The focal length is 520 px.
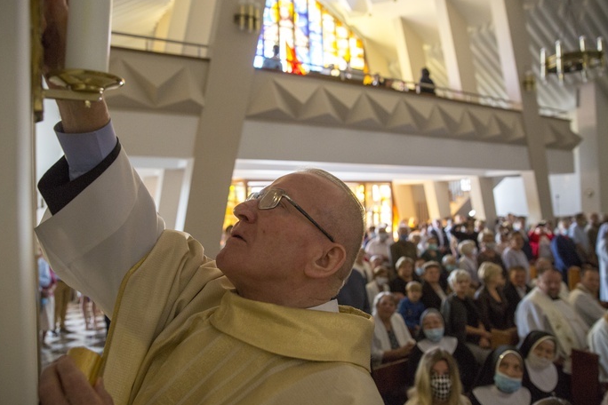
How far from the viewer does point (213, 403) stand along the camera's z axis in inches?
47.8

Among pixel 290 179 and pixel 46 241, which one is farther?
pixel 290 179

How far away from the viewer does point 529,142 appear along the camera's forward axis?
42.2 ft

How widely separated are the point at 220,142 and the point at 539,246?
22.3ft

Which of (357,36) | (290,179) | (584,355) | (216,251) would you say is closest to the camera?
(290,179)

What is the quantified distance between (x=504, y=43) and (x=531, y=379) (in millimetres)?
10757

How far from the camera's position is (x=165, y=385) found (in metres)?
1.25

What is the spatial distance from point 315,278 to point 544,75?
1196 centimetres

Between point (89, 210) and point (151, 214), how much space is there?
0.80 feet

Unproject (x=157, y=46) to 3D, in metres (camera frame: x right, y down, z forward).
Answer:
(-3.83, -4.09, 13.63)

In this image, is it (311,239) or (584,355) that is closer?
(311,239)

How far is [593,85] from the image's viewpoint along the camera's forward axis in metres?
17.4

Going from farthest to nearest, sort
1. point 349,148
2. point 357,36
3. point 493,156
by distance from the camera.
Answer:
point 357,36
point 493,156
point 349,148

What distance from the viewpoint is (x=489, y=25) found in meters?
15.9

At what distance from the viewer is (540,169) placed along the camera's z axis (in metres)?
13.2

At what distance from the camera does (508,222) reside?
13.2m

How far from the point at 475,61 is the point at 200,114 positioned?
45.0ft

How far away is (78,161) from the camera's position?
1234 millimetres

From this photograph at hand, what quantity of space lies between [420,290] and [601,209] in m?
14.9

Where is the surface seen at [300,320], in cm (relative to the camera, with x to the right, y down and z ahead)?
(-1, 30, 133)

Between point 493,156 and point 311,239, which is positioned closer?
point 311,239

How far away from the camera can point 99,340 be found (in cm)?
737

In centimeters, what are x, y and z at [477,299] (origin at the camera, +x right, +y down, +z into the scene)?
(185, 103, 561)
